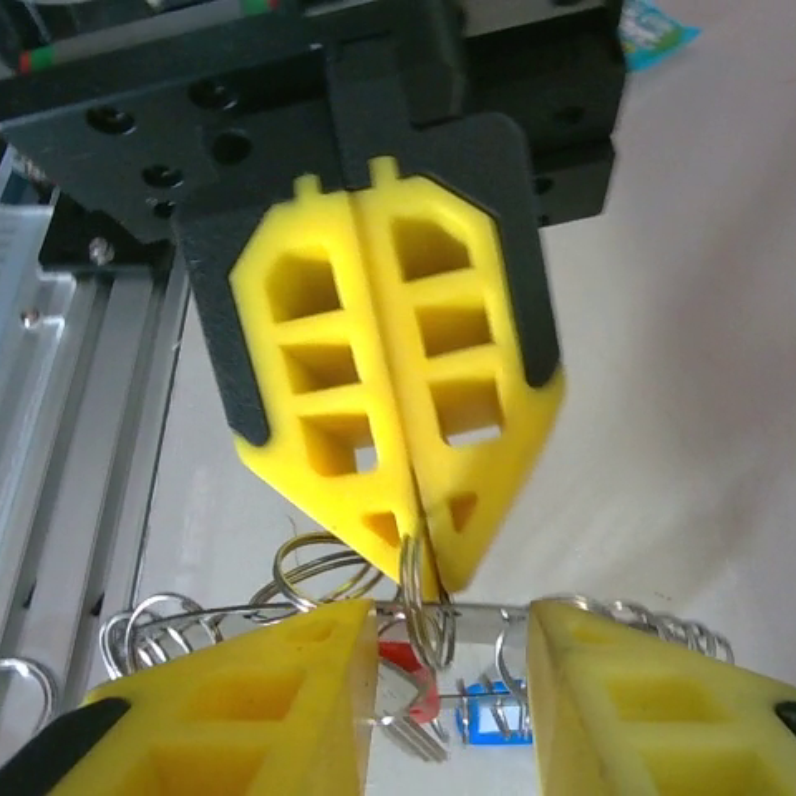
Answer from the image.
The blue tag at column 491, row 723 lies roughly 186 mm from the fingertips.
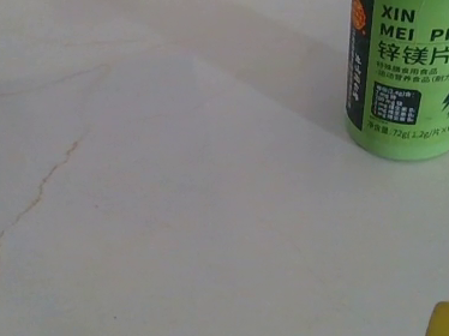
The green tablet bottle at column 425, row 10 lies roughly 124 mm from the fingertips.
